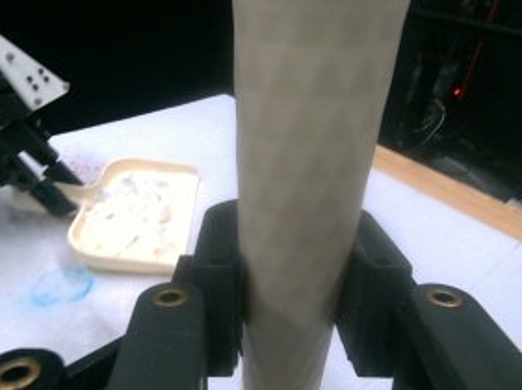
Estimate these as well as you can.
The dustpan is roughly 11 centimeters across.
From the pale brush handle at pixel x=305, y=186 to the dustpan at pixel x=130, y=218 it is 37 centimeters.
